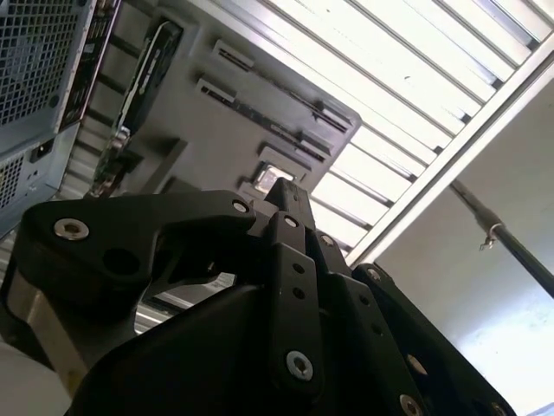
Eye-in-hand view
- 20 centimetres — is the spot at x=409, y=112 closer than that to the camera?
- No.
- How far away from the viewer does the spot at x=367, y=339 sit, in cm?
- ~7.6 centimetres.
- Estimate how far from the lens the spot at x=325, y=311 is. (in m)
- ~0.093 metres.
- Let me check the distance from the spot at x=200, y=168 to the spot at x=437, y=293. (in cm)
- ~122.6 centimetres.
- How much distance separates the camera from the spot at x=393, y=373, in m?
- ~0.069 metres.
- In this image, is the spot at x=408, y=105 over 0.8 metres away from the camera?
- No.
